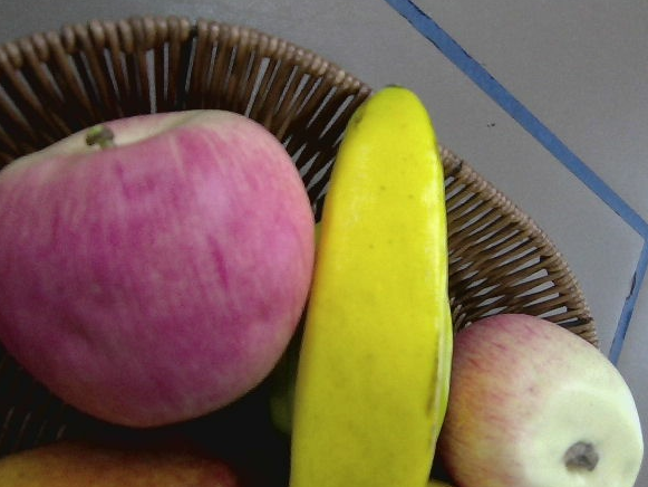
Operator: what depth is the spot at pixel (429,211) at
[A] 8.9 inches
[B] 5.0 inches
Robot: B
Operator: what is distance between the spot at pixel (144,350) and the spot at pixel (429,211)
[A] 2.8 inches
[B] 5.7 inches
Robot: A
Operator: Is the spot at pixel (557,286) nearer the camera than the spot at pixel (238,384), or is it the reverse?
[A] the spot at pixel (238,384)
[B] the spot at pixel (557,286)
Robot: A
Operator: How far apart are the spot at pixel (476,127) and the spot at pixel (511,343) in real space, point to point?
[A] 7.3 inches
[B] 2.9 inches
[C] 11.6 inches
[D] 4.6 inches
Robot: D
Operator: How far from the camera would you say the spot at pixel (511,343) is?
[A] 15.6 inches
[B] 7.8 inches
Robot: B
Operator: What is the depth value of the spot at pixel (476,127)?
[A] 4.8 inches
[B] 48.9 inches
[C] 10.4 inches
[D] 22.5 inches
Robot: C
Operator: Which one is closer up, the spot at pixel (144,350) or the spot at pixel (295,67)?
[A] the spot at pixel (144,350)
[B] the spot at pixel (295,67)
Robot: A
